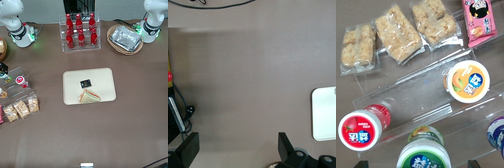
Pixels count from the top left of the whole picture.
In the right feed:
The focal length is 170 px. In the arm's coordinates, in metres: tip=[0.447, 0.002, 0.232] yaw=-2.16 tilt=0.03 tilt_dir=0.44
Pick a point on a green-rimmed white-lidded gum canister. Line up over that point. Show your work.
Green-rimmed white-lidded gum canister: at (423, 167)
Going straight down, the gripper lands at: (420, 157)
Gap right in the image ≈ 0.003 m
Gap up in the image ≈ -0.010 m
Image right, in the arm's axes = (cos(yaw), sin(yaw)) = (cos(-2.16), sin(-2.16)) = (-0.556, -0.831)
Image up, in the arm's axes = (-sin(yaw), cos(yaw)) = (0.831, -0.556)
Move = gap right * image right + gap up * image up = 0.003 * (-0.556, -0.831) + (-0.010) * (0.831, -0.556) = (-0.010, 0.003) m
Goal = tip + move = (0.447, 0.002) + (-0.010, 0.003) = (0.437, 0.005) m
Length of the move = sqrt((-0.010)^2 + 0.003^2) = 0.010 m
Lined up before the move (within 0.02 m)? 0.010 < 0.02, so yes
